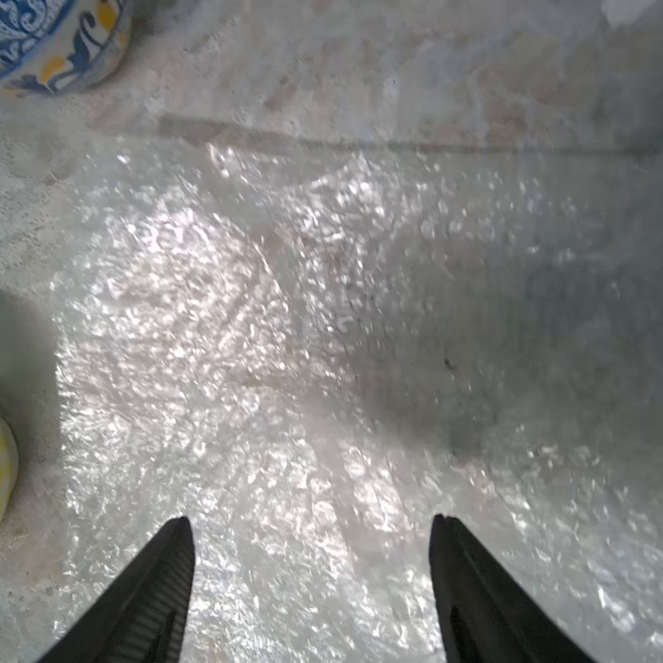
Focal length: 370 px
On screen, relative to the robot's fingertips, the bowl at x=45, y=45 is higher.
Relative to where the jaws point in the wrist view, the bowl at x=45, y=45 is 4.6 in up.
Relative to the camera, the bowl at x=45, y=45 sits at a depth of 5.9 in.
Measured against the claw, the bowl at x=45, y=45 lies left.
